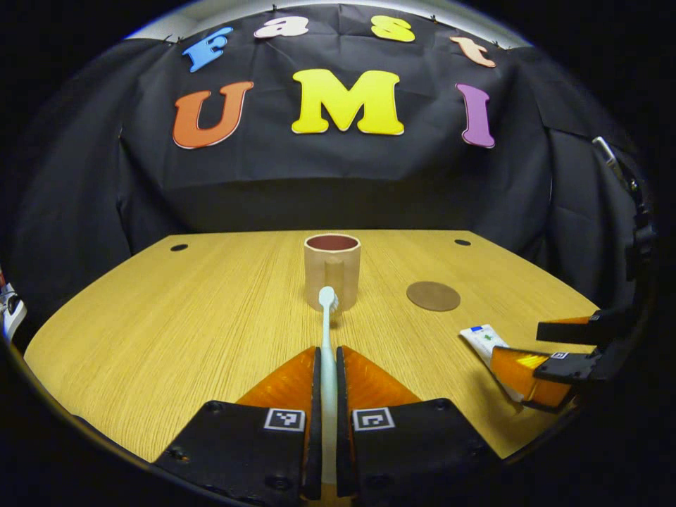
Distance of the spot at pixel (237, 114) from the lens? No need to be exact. From the viewpoint of this photo, the spot at pixel (237, 114) is 51 centimetres away.
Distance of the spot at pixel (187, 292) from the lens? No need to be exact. From the viewpoint of this photo, the spot at pixel (187, 292) is 31 centimetres away.
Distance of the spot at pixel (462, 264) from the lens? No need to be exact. From the viewpoint of this photo, the spot at pixel (462, 264) is 44 centimetres away.
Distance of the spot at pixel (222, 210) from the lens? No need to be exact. From the viewpoint of this photo, the spot at pixel (222, 210) is 61 centimetres away.
